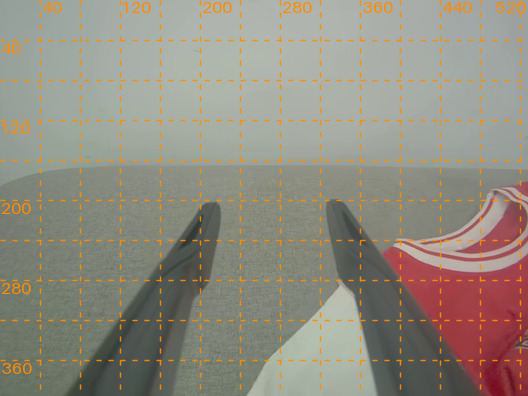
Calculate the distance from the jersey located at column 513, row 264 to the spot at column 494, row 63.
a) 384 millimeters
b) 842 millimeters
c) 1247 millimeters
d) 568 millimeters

d) 568 millimeters

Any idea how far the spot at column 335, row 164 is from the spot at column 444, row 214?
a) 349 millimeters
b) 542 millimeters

a) 349 millimeters

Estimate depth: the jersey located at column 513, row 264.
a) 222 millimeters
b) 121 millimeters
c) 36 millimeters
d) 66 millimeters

a) 222 millimeters

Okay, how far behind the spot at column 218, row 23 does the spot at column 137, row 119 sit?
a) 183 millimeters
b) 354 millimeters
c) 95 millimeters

c) 95 millimeters

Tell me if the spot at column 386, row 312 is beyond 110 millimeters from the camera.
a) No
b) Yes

a) No

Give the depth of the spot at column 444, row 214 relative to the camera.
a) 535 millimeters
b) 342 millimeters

b) 342 millimeters

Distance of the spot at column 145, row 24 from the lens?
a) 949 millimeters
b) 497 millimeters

b) 497 millimeters

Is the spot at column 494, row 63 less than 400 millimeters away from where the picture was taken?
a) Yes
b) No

b) No

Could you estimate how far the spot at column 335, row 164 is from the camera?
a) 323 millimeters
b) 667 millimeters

b) 667 millimeters

